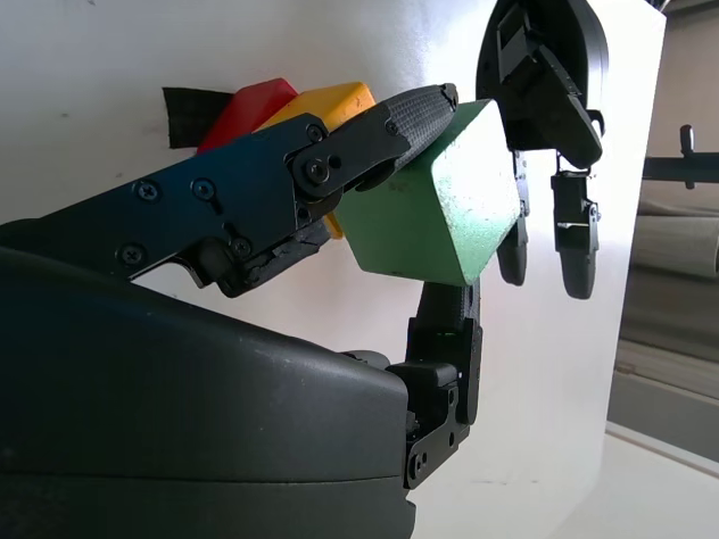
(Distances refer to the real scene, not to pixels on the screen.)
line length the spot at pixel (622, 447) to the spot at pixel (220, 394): 1.72 m
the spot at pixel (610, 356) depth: 0.73 m
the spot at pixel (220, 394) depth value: 0.06 m
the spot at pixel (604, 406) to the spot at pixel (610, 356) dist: 0.10 m
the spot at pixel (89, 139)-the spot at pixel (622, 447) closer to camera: the spot at pixel (89, 139)
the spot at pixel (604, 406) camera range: 0.76 m
